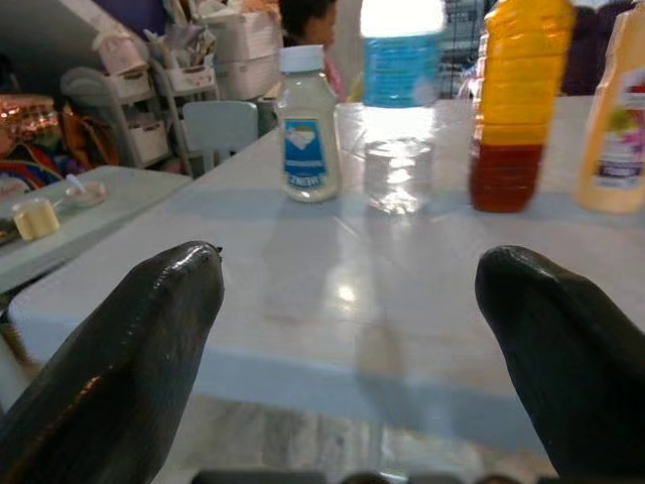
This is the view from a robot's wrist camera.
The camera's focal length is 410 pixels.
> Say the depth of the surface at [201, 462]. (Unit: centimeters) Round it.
93 centimeters
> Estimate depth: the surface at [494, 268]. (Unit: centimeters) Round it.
9 centimeters
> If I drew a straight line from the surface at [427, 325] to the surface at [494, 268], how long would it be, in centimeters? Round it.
15 centimeters
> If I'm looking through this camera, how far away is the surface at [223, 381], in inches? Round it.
9 inches
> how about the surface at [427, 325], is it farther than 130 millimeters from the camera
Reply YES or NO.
YES
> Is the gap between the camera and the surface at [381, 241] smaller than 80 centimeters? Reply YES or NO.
YES
